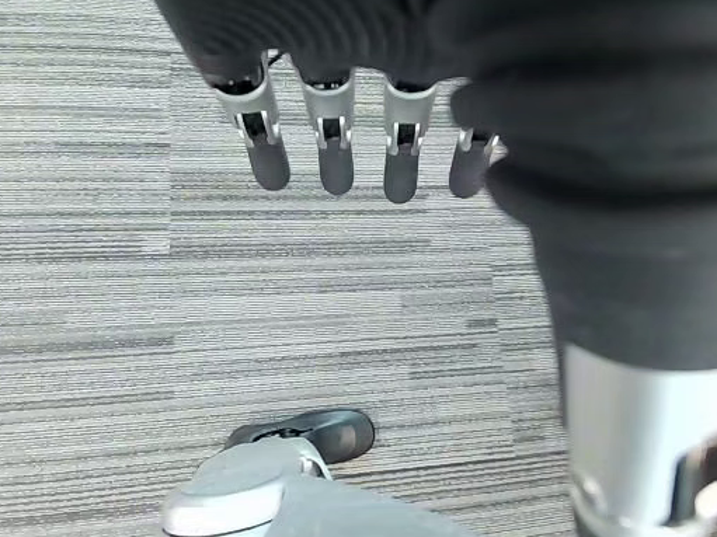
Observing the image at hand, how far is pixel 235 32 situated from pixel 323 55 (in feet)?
0.06

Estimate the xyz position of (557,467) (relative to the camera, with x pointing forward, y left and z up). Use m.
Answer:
(0.564, -0.255, -0.256)

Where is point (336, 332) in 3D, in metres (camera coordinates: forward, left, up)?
(0.567, 0.029, -0.084)

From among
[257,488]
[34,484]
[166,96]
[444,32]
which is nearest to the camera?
[444,32]

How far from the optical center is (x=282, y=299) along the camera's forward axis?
0.57 meters

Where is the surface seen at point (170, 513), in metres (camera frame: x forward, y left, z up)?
(0.207, 0.090, -0.118)

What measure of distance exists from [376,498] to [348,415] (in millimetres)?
369

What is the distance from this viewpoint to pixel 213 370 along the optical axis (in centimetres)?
53.4

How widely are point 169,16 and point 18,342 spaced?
0.58 metres

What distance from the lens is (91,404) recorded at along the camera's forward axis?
1.660 feet

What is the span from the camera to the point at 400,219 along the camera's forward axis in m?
0.62

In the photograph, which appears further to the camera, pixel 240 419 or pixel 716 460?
pixel 240 419

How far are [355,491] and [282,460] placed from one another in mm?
86

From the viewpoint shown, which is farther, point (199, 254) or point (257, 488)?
point (199, 254)

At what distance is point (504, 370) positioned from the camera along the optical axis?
58.5cm

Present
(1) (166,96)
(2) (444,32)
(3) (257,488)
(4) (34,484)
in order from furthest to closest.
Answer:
(1) (166,96)
(4) (34,484)
(3) (257,488)
(2) (444,32)

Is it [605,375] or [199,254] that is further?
[199,254]

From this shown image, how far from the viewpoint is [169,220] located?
56.9cm

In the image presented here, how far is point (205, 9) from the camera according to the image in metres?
0.08

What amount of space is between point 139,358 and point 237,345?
0.12 meters

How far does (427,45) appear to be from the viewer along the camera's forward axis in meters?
0.07

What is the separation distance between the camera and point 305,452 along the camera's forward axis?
28.2cm

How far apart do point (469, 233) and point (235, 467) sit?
47.1 centimetres
